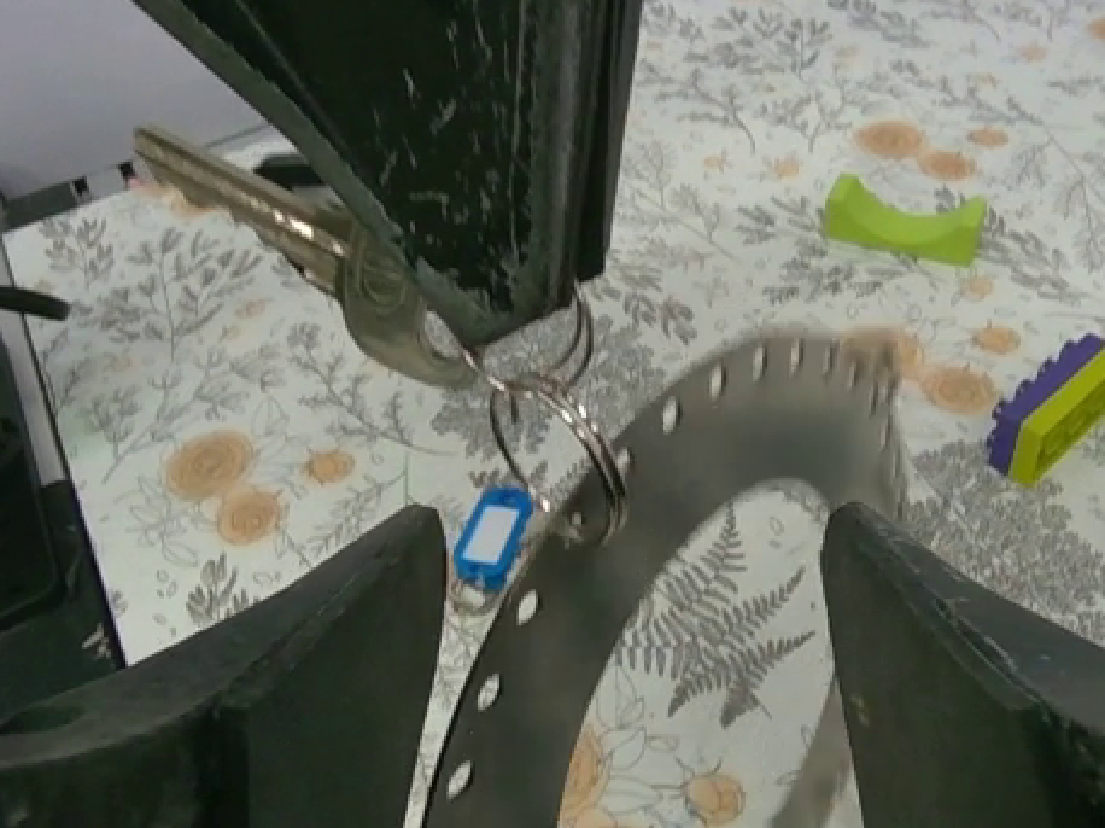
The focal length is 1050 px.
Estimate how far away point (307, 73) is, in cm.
10.1
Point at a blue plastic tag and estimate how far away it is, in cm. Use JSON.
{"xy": [488, 544], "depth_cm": 40.7}
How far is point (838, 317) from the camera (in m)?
0.495
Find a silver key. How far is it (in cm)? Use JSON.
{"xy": [305, 228], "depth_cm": 12.5}
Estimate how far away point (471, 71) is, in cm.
9.6
